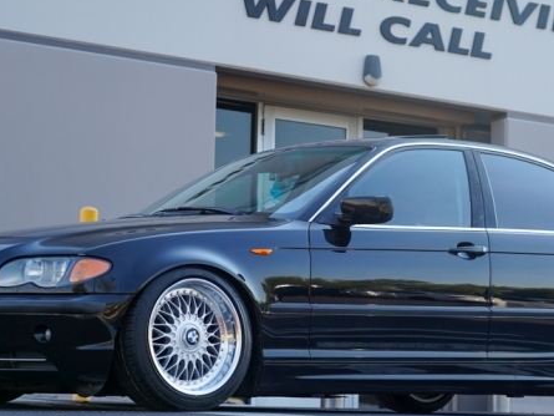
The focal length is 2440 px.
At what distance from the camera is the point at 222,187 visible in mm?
13453

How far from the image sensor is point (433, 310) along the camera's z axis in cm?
1253

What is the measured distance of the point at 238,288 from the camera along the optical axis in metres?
11.4

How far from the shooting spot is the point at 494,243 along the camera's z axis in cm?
1318

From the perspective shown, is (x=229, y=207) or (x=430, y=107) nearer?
(x=229, y=207)

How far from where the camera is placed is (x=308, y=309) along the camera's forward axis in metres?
11.7

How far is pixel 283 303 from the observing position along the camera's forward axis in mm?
11590

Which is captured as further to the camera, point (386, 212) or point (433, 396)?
point (433, 396)

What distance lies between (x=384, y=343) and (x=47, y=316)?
2.07 meters

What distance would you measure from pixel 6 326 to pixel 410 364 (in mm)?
2333

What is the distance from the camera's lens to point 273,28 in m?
21.7

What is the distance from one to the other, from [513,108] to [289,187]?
1184 cm

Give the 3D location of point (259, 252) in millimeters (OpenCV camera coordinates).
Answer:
(-82, 209, 11523)

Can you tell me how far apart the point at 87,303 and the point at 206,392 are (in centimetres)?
74

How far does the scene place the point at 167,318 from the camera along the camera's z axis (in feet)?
36.2

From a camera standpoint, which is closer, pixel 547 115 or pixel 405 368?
pixel 405 368

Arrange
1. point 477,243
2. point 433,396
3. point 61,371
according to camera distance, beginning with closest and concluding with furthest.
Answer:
point 61,371
point 477,243
point 433,396

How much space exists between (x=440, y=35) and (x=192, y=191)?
10.0 metres

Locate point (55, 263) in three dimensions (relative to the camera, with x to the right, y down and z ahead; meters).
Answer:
(-1.00, 0.25, 11.04)

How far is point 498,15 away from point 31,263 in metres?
13.7

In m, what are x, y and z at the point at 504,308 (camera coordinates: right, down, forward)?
(1.22, 0.54, 13.04)

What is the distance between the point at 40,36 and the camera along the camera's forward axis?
64.3 feet

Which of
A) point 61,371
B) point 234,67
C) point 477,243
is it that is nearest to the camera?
point 61,371
